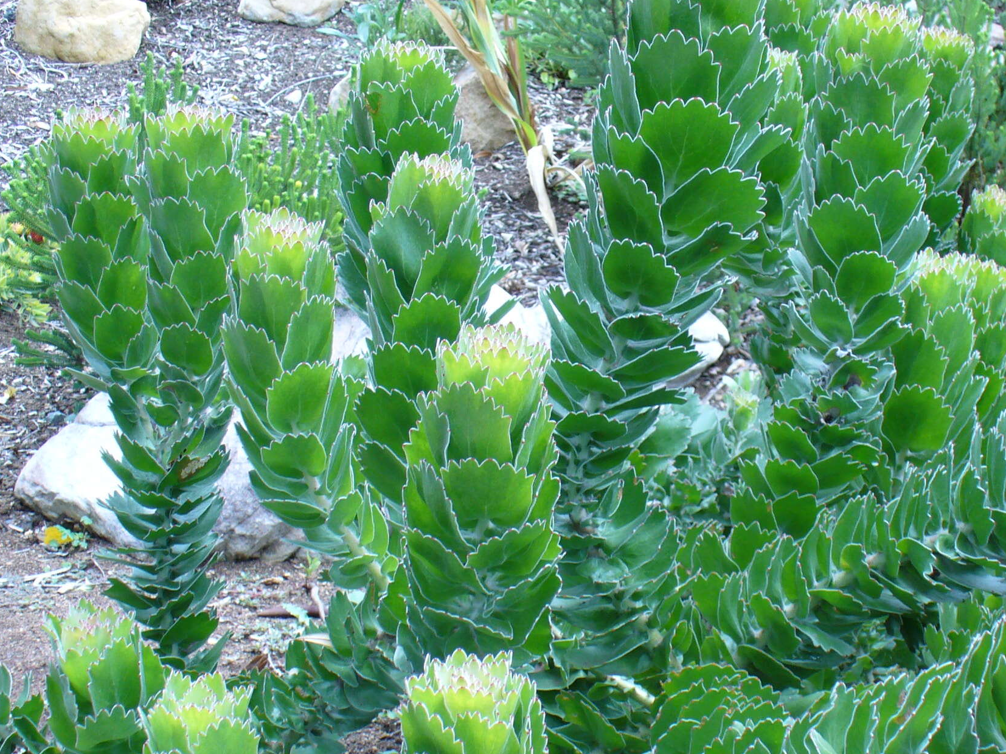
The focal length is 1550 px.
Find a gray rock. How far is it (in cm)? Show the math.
Position in the image: (92, 483)
Endpoints: (27, 462), (294, 534)
Span in pixels = sqrt((294 - 27)^2 + (534 - 462)^2) = 277 px
True span: about 22.7 cm
Depth = focal length * true span / span in pixels = 1550 * 22.7 / 277 = 127.0 cm
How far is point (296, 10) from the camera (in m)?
2.198
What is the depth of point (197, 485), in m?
0.797
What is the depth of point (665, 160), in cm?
71.2
